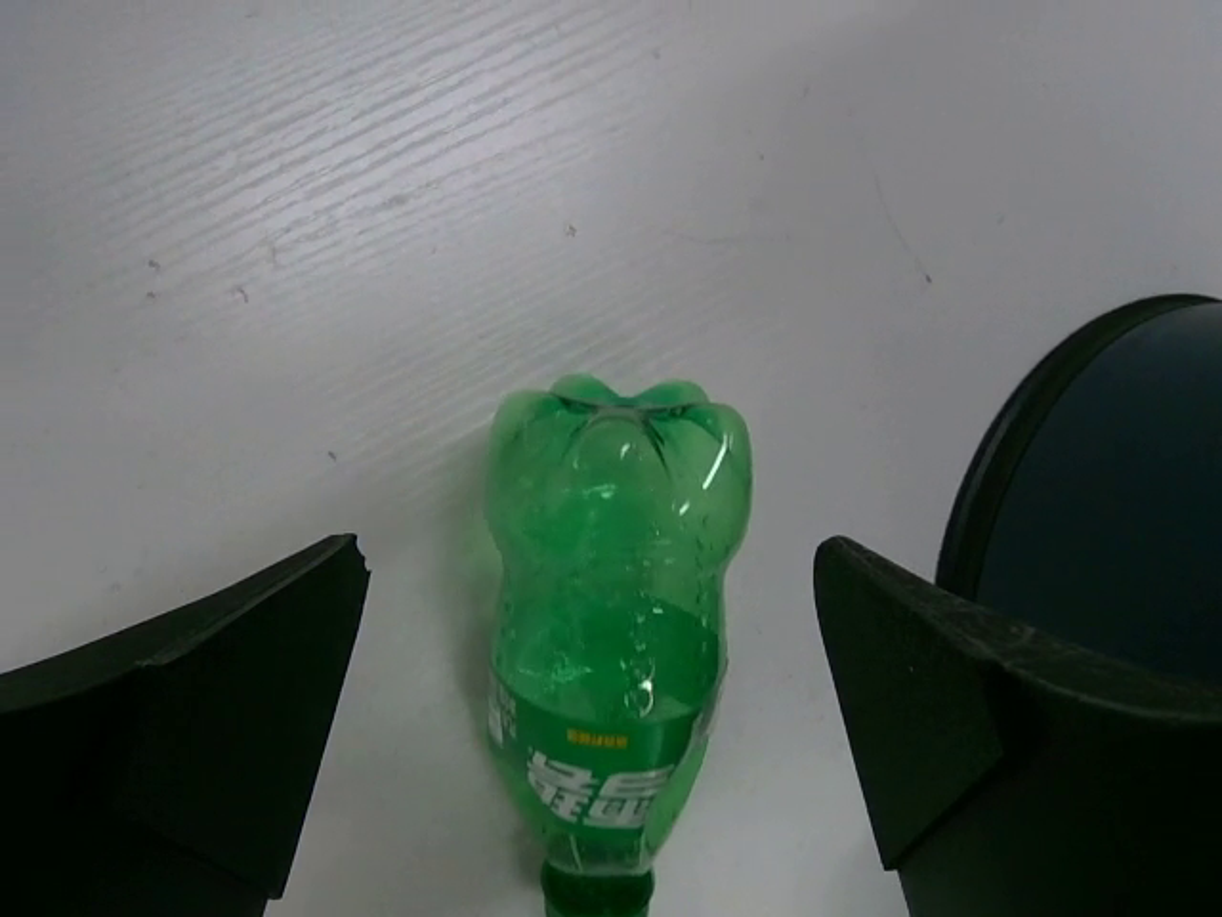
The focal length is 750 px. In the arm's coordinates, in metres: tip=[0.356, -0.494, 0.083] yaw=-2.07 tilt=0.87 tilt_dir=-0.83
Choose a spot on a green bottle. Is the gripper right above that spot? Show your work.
Green bottle: at (611, 595)
Going straight down, the gripper lands at: (574, 543)
Offset right in the image: about 0.008 m
Offset up in the image: about -0.011 m
Image right, in the arm's axes = (cos(yaw), sin(yaw)) = (cos(-2.07), sin(-2.07)) = (-0.479, -0.878)
Image up, in the arm's axes = (-sin(yaw), cos(yaw)) = (0.878, -0.479)
Move = offset right * image right + offset up * image up = 0.008 * (-0.479, -0.878) + (-0.011) * (0.878, -0.479) = (-0.013, -0.002) m
Goal = tip + move = (0.356, -0.494) + (-0.013, -0.002) = (0.343, -0.496) m
Distance to move = sqrt((-0.013)^2 + (-0.002)^2) = 0.013 m
Lined up (within 0.02 m)? 0.013 < 0.02, so yes
